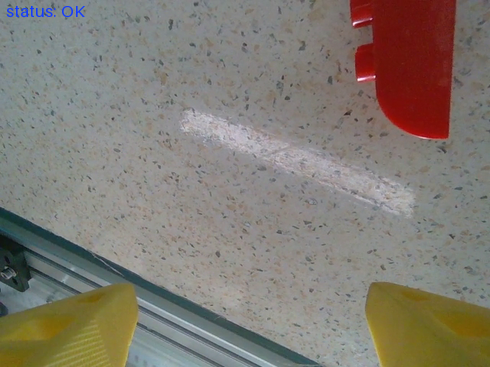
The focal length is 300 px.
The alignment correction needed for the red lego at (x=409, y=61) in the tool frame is 4.4 centimeters right and 6.7 centimeters up.
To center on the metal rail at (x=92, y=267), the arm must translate left.
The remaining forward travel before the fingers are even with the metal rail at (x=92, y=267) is 13.7 centimeters.
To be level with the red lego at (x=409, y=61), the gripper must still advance 2.1 centimeters.
